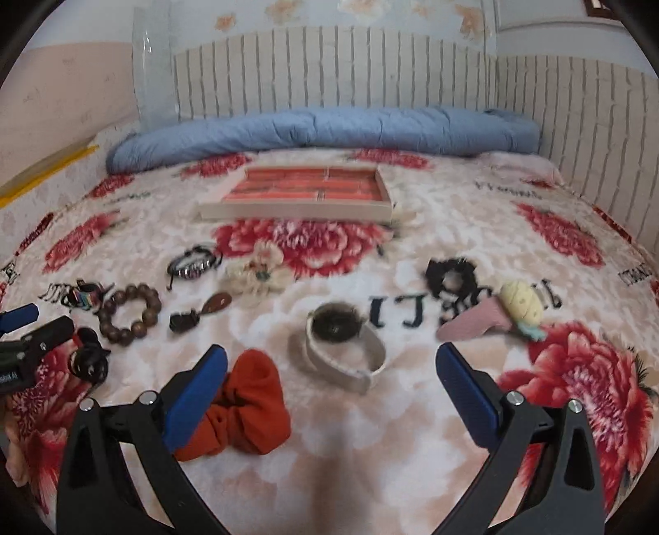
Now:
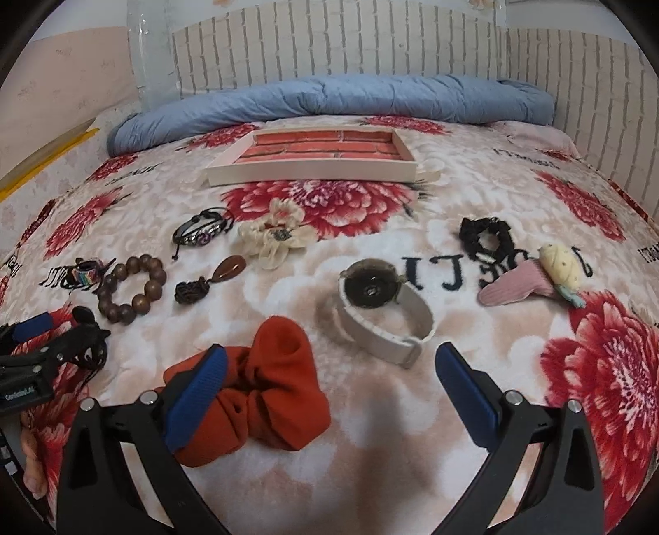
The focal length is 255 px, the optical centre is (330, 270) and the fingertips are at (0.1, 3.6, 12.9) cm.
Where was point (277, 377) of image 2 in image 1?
[251, 397]
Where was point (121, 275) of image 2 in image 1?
[120, 301]
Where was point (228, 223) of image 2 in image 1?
[217, 259]
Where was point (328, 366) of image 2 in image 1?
[295, 390]
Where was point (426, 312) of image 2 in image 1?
[380, 349]
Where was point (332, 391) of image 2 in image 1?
[296, 410]
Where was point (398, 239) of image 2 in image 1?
[367, 280]
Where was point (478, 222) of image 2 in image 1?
[443, 263]
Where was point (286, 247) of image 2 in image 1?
[266, 287]
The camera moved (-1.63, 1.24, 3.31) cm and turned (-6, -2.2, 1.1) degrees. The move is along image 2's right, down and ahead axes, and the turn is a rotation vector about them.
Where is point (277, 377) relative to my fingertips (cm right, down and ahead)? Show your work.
Same point in image 1: (251, 397)
Lens distortion: too large to triangulate
Depth ≈ 10.7 cm
Right of the camera ≈ -2.4 cm
Down from the camera ≈ 4.9 cm
Offset = (right, down, depth) − fingertips = (-2.4, 4.9, 10.7) − (0.1, 3.6, 12.9) = (-2.5, 1.3, -2.2) cm
Is that point where the fingertips would close? maybe
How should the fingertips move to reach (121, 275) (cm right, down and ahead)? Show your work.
Same point in image 1: (120, 301)
Lens distortion: too large to triangulate
Depth ≈ 21.8 cm
Right of the camera ≈ -23.9 cm
Down from the camera ≈ 0.7 cm
Offset = (right, down, depth) − fingertips = (-23.9, 0.7, 21.8) − (0.1, 3.6, 12.9) = (-24.0, -2.9, 8.9) cm
Is that point where the fingertips would close? no
